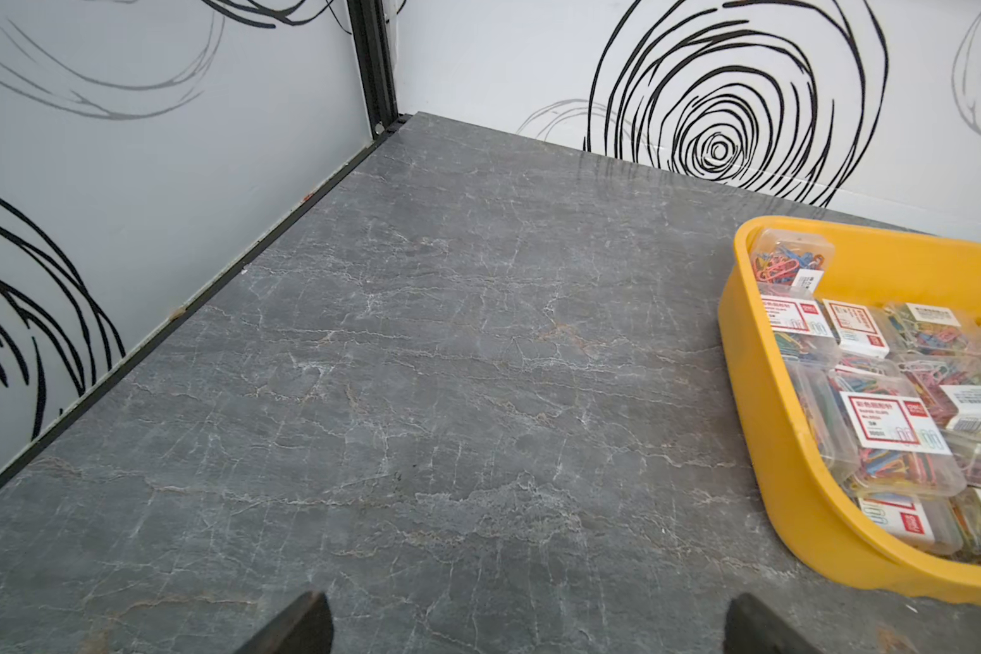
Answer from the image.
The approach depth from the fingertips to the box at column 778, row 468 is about 118 mm.
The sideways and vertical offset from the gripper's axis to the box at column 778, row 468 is 135 mm to the right and 62 mm down.
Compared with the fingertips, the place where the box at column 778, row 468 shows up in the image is higher.
